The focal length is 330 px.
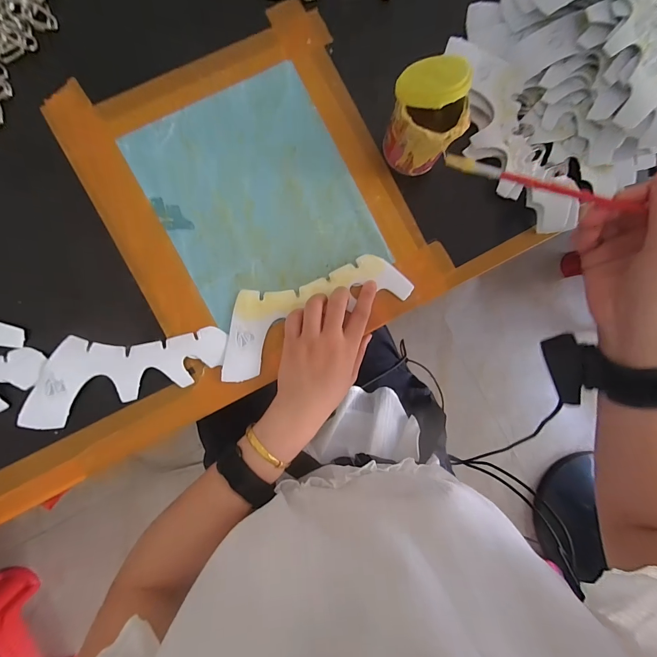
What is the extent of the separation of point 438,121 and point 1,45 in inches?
17.85

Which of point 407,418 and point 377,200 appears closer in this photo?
point 377,200

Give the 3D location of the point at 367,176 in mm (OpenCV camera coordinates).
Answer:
(43, -169, 373)

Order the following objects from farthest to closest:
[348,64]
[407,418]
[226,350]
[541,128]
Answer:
[348,64] → [407,418] → [541,128] → [226,350]

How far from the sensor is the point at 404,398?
0.535m

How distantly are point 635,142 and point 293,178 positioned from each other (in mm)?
355

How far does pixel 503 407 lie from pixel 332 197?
108.2 centimetres

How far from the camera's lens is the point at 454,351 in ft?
3.702

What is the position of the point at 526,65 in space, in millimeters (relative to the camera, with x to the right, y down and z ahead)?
(213, -283, 362)

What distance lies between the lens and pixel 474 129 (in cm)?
38.4

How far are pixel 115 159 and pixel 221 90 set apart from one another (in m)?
0.136

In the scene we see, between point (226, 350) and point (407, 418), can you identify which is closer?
point (226, 350)

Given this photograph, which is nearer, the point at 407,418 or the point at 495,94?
the point at 495,94

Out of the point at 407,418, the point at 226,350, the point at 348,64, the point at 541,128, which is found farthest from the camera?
the point at 348,64

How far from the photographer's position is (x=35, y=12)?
0.343m

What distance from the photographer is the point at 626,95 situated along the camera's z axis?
0.325 m

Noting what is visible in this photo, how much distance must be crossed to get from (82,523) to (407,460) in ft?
3.762

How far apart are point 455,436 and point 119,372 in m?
1.026

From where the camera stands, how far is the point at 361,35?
0.576 meters

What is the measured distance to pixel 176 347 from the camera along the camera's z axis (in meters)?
0.341

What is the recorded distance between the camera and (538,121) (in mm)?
381

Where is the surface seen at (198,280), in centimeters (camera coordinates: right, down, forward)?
(-13.6, -5.0, 34.8)

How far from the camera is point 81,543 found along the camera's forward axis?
0.979m
